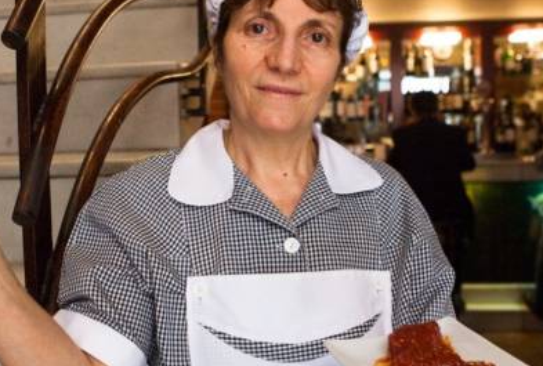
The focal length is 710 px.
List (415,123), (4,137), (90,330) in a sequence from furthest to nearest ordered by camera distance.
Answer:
(415,123) → (4,137) → (90,330)

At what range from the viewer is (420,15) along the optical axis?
26.0 feet

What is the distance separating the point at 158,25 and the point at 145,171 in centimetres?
156

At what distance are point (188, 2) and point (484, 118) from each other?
635cm

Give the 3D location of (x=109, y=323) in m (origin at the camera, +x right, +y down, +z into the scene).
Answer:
(-0.25, 0.22, 1.11)

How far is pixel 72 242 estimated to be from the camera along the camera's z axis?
1195 mm

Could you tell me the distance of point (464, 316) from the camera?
5.81m

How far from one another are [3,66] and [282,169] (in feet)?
5.76

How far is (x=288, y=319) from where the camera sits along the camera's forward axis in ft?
3.92

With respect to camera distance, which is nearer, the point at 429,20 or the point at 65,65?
the point at 65,65

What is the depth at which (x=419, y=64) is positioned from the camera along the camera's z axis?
8.35m

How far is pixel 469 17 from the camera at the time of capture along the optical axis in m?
8.03

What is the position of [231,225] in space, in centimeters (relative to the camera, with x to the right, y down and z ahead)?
(-7, 7, 122)

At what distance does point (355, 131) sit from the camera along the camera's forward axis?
7.99m

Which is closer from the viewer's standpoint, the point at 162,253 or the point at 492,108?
the point at 162,253

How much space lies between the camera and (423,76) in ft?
27.5

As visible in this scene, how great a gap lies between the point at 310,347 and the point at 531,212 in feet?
18.0

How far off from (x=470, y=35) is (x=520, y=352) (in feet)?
14.3

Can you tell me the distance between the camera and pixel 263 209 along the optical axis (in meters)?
1.23

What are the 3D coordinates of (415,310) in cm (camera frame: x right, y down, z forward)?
(28, 25, 136)

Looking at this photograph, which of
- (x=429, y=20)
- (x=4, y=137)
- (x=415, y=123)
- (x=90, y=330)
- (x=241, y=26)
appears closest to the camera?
(x=90, y=330)

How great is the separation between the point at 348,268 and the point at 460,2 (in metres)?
6.51

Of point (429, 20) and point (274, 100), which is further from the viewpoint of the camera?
point (429, 20)
